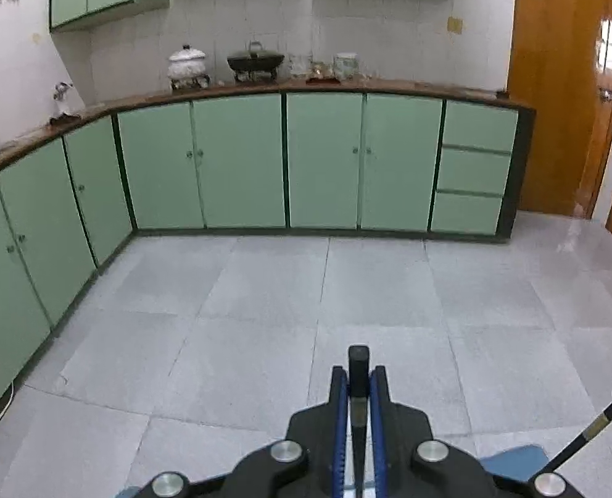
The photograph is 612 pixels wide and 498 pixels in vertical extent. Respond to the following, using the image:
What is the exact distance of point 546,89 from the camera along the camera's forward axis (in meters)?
1.88

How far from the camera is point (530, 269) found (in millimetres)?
1679

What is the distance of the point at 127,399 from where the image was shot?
43.61 inches

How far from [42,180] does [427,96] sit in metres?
1.72

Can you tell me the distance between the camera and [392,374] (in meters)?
1.18

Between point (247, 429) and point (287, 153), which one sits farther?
point (287, 153)

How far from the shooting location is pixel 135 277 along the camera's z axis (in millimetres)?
1762

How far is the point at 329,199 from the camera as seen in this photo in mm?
1900

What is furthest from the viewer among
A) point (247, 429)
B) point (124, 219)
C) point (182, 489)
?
point (124, 219)

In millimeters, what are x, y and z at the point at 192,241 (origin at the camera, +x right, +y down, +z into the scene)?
(-628, -51, 2040)

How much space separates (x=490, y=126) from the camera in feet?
5.20

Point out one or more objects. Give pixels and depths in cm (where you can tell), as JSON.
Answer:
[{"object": "grey tiled floor", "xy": [355, 303], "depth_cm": 151.9}, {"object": "black chopstick", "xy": [356, 438]}]

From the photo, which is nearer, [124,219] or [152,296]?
[152,296]

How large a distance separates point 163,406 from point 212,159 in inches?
47.97

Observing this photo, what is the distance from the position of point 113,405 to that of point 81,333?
47.9 centimetres

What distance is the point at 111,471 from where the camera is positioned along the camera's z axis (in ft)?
2.85

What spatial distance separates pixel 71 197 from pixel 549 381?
6.956 feet

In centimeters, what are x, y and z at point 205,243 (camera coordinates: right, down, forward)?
(-54.7, -3.5, 200.5)
